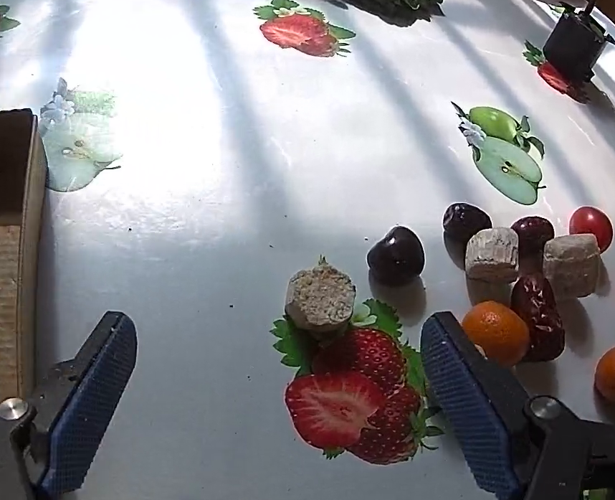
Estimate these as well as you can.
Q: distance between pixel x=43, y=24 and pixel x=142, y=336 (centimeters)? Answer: Roughly 25.9 centimeters in a straight line.
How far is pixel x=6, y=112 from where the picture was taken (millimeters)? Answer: I'd estimate 163 millimeters.
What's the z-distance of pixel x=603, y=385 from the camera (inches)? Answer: Approximately 7.4 inches.
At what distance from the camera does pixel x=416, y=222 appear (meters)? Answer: It's 0.229 meters away.
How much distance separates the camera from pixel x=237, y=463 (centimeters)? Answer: Estimated at 15.3 centimeters.
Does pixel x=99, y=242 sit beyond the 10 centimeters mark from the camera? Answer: yes
